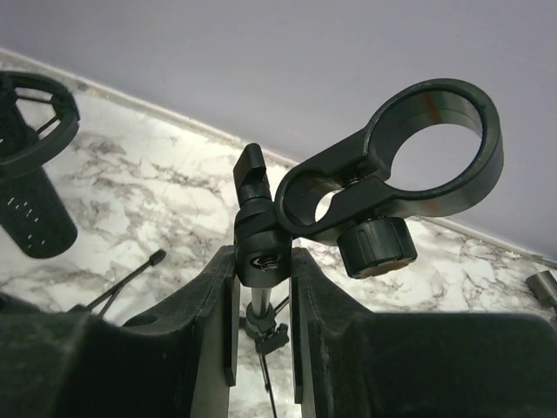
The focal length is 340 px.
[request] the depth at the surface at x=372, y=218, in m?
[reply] Looks like 0.086 metres.
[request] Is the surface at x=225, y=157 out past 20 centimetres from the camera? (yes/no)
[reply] yes
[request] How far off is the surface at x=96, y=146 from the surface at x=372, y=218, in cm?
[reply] Around 48.2 centimetres.
